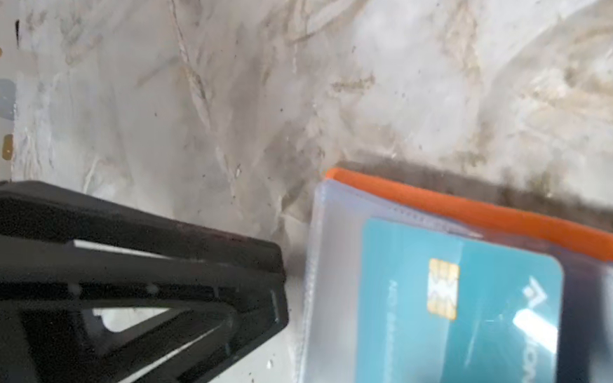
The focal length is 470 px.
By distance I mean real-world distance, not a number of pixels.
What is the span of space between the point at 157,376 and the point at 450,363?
81 millimetres

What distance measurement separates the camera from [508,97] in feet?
0.319

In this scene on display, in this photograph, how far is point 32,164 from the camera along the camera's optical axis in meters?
0.471

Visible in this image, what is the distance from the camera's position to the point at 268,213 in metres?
0.177

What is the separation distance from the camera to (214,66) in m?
0.209

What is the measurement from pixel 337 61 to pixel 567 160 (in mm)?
80

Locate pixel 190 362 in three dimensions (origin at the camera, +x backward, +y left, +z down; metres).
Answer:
(-0.140, 0.029, 0.043)

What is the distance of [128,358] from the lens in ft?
0.540

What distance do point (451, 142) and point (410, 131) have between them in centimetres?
1.4

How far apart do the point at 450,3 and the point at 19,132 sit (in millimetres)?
489

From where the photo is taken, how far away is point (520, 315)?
78 millimetres

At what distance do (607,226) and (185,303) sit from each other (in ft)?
0.342

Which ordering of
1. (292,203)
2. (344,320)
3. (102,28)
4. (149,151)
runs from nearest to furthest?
(344,320) < (292,203) < (149,151) < (102,28)

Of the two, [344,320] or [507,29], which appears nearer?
[507,29]

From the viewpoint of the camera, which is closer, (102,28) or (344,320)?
(344,320)

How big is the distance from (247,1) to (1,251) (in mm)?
110

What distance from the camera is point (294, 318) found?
6.46 inches

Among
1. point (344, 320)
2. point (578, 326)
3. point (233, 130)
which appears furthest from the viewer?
point (233, 130)

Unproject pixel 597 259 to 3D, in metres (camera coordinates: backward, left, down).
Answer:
(-0.078, -0.054, 0.012)

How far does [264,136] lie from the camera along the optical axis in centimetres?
17.9

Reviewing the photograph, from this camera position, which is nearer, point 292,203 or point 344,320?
point 344,320

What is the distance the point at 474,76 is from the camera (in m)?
0.105

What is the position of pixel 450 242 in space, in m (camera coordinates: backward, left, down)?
(-0.091, -0.029, 0.010)
